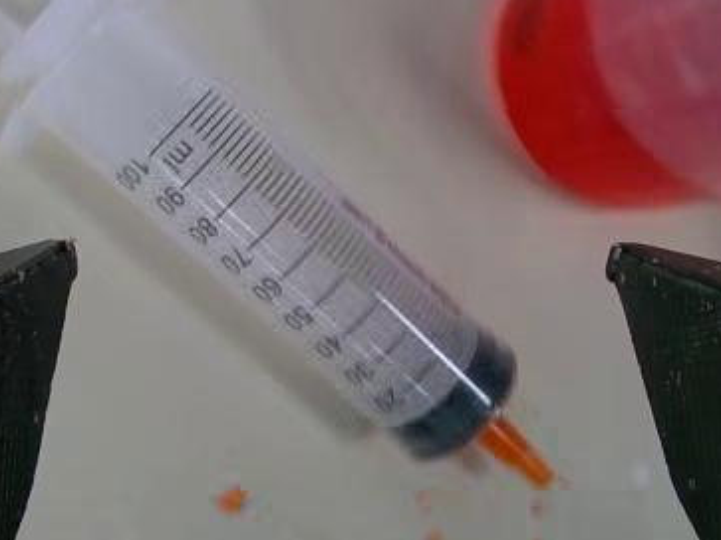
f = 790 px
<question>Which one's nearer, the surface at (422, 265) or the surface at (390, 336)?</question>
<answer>The surface at (390, 336).</answer>
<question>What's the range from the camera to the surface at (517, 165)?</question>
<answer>0.233m.</answer>
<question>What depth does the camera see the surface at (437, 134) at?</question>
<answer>0.222m.</answer>
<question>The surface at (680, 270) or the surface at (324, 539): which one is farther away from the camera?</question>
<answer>The surface at (324, 539).</answer>
